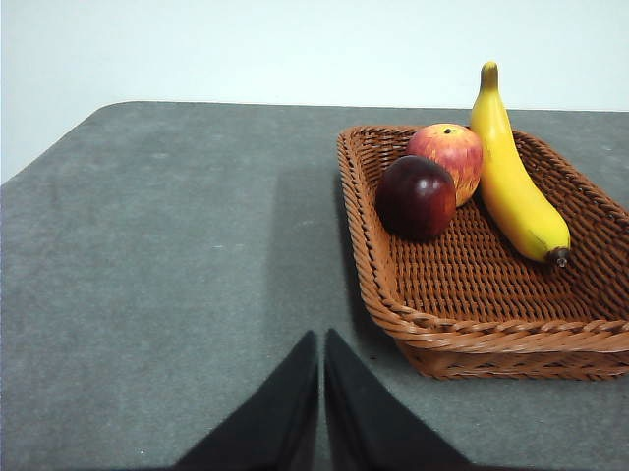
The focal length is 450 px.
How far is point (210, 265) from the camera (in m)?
0.340
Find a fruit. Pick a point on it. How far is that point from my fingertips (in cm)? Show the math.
Where the fingertips would meet: at (325, 343), depth ≈ 12.3 cm
Fruit: at (448, 144), depth ≈ 37.2 cm
Forward = object depth - fingertip depth = 37.2 - 12.3 = 24.9 cm
Right of the fingertips ≈ 10.4 cm
Down from the fingertips ≈ -10.6 cm
Total distance = √(forward² + right² + down²) = √(24.9² + 10.4² + (-10.6)²) = 29.0 cm
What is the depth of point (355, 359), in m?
0.102
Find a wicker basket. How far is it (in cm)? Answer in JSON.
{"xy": [468, 308], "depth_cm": 29.7}
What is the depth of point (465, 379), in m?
0.258
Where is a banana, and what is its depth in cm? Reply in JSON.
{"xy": [529, 221], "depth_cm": 32.8}
